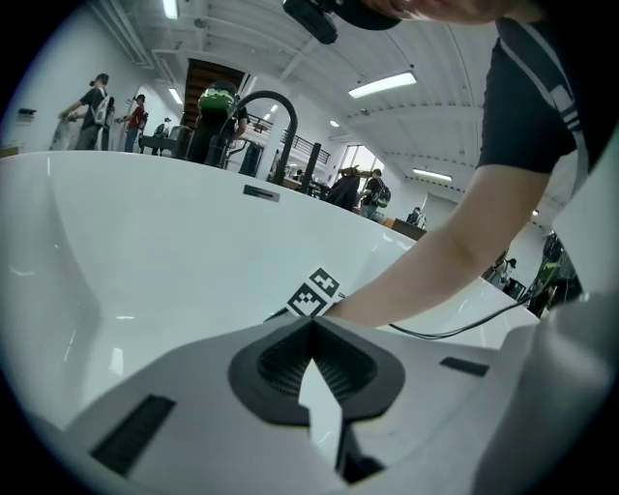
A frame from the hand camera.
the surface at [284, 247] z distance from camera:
476 mm
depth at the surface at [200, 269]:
344 mm
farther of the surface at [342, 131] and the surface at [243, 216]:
the surface at [342, 131]
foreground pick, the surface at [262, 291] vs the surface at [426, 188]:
the surface at [262, 291]
